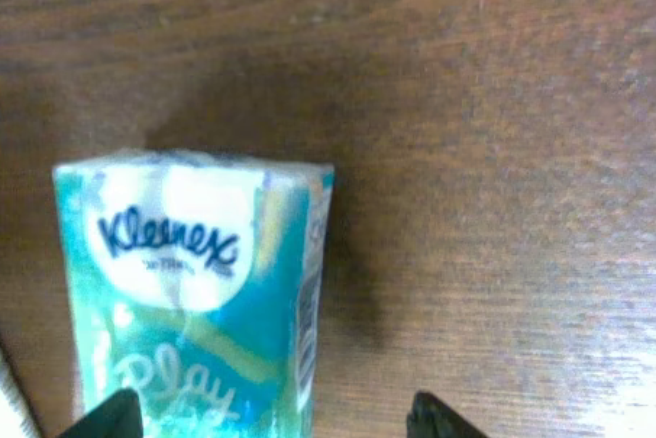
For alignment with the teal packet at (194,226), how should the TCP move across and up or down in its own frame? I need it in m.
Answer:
The gripper should go 0.014 metres to the left and 0.038 metres up.
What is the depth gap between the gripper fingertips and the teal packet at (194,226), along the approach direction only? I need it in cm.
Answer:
I'd say 0.8 centimetres.
